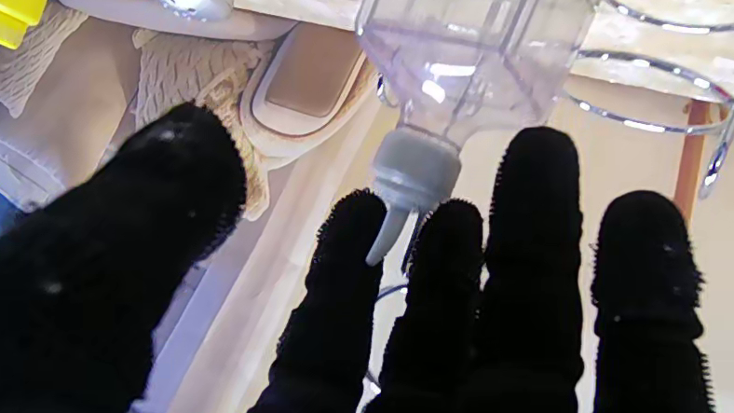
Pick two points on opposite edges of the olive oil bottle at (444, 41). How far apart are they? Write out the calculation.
Actual size ≈ 5.5 cm
Endpoints: (363, 5), (558, 93)
Size in pixels = √((558 - 363)² + (93 - 5)²) = 214 px
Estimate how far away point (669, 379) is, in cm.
10.3
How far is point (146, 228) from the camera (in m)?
0.07
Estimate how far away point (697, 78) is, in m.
0.29
